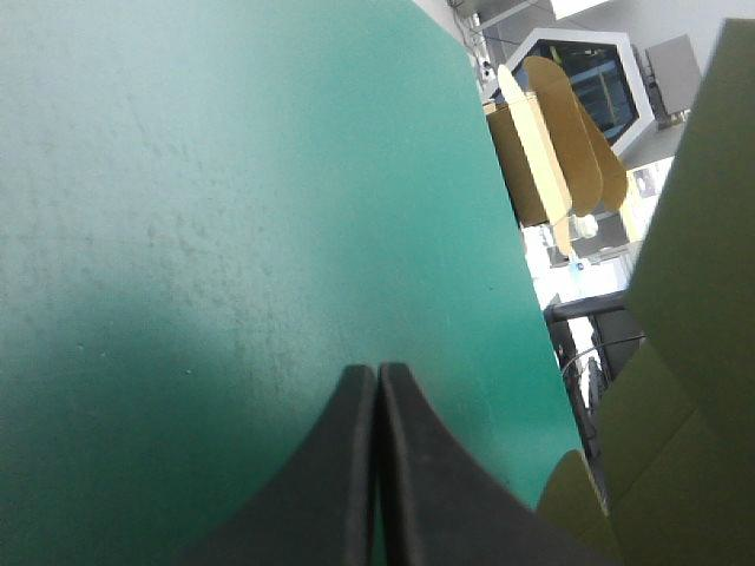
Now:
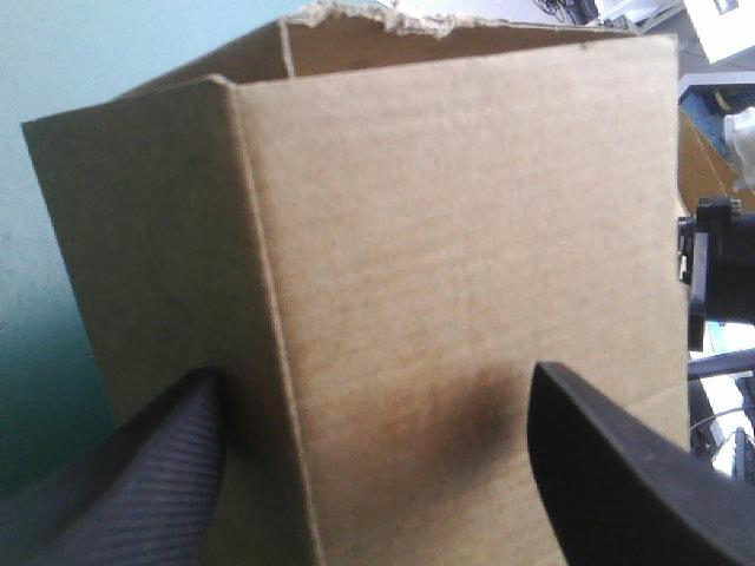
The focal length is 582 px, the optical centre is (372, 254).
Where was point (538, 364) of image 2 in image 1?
on the gripper
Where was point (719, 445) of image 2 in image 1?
[580, 374]
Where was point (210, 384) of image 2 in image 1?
on the gripper
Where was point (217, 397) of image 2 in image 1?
on the gripper
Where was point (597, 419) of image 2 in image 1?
on the gripper
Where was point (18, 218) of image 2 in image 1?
[90, 215]
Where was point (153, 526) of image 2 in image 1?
on the gripper
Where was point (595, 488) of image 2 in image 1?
on the gripper
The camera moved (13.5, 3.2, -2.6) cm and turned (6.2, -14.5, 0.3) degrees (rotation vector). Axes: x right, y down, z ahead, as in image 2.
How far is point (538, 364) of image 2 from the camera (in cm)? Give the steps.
In image 1: it moves with the camera, so can't triangulate
Depth ≈ 11.4 cm
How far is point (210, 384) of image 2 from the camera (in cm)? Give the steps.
In image 1: it moves with the camera, so can't triangulate
Depth ≈ 10.8 cm
